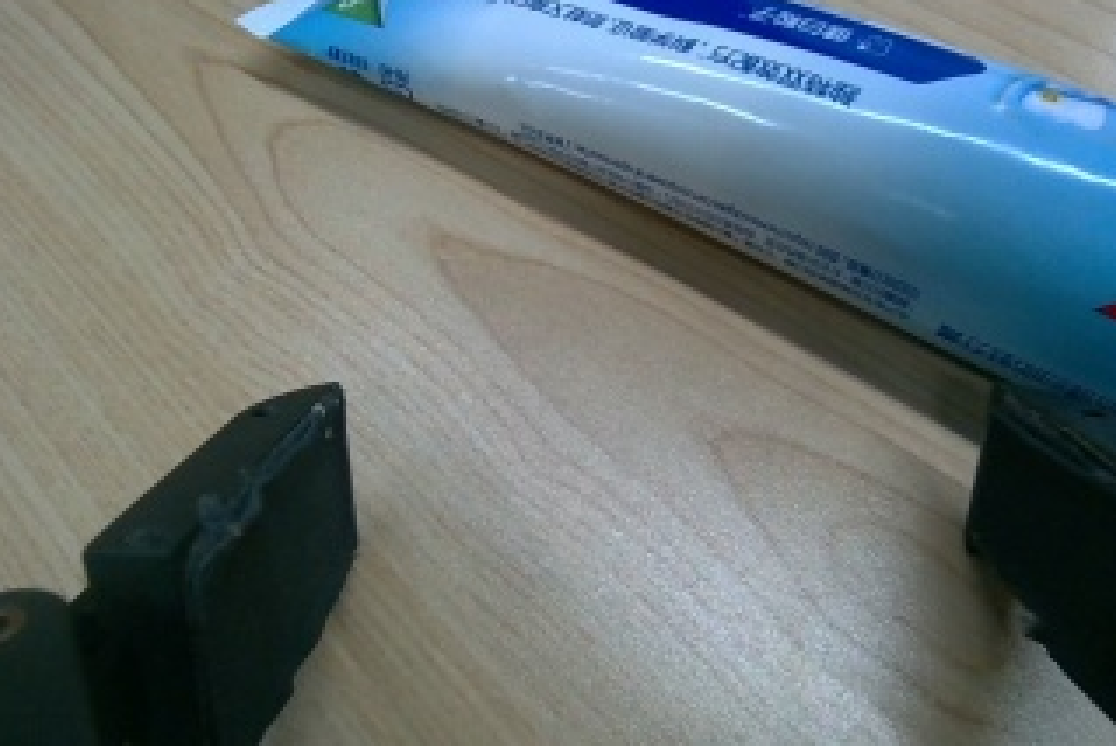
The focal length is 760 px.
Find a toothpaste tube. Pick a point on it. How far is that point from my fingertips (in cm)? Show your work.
Where the fingertips would meet: at (653, 425), depth ≈ 11.2 cm
Toothpaste tube: at (1093, 246), depth ≈ 8.9 cm
Ahead = object depth - fingertip depth = 8.9 - 11.2 = -2.3 cm
Right of the fingertips ≈ 5.0 cm
Down from the fingertips ≈ -2.2 cm
Straight-line distance = sqrt(ahead^2 + right^2 + down^2) = sqrt((-2.3)^2 + 5.0^2 + (-2.2)^2) = 5.9 cm
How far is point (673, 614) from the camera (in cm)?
9.8
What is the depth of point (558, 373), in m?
0.116
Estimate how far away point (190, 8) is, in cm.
16.1
